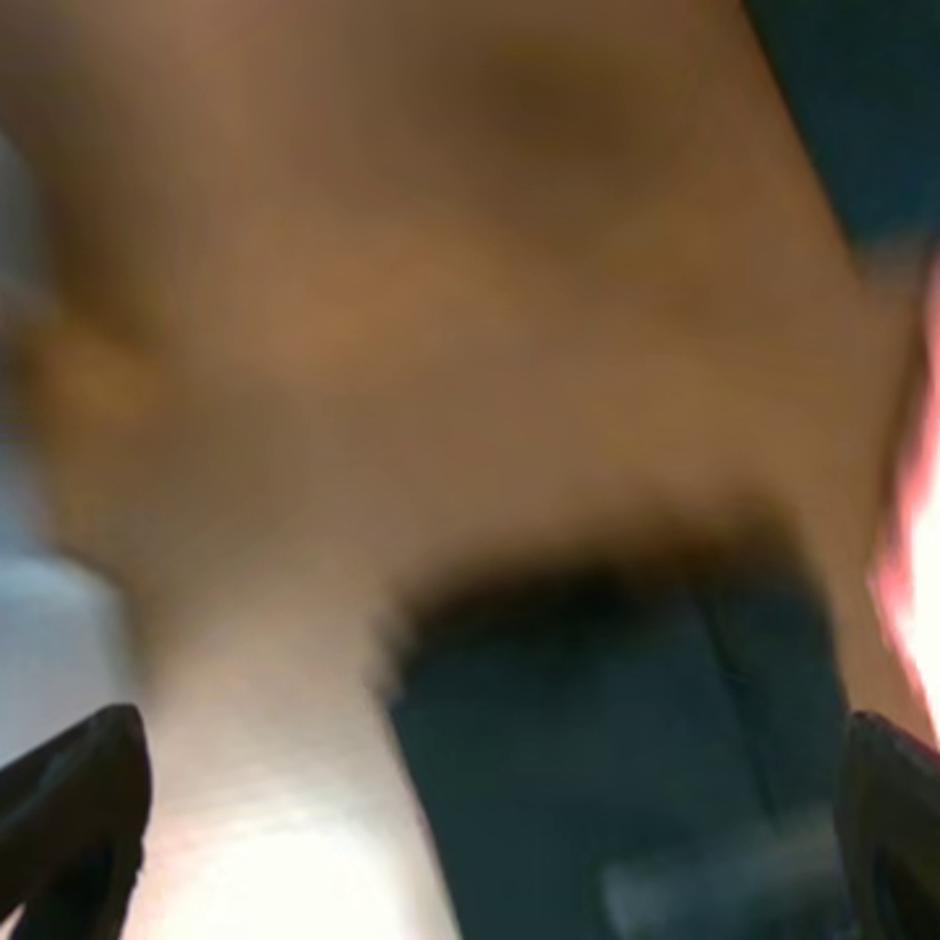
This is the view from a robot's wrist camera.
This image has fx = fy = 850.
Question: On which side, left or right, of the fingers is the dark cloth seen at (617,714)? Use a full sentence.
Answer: To center on the dark cloth seen at (617,714), the arm must translate right.

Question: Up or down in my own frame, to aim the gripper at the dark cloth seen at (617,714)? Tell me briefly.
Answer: Shift down.

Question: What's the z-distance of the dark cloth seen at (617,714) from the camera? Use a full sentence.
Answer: In camera coordinates, the dark cloth seen at (617,714) has a depth of 25.5 centimetres.

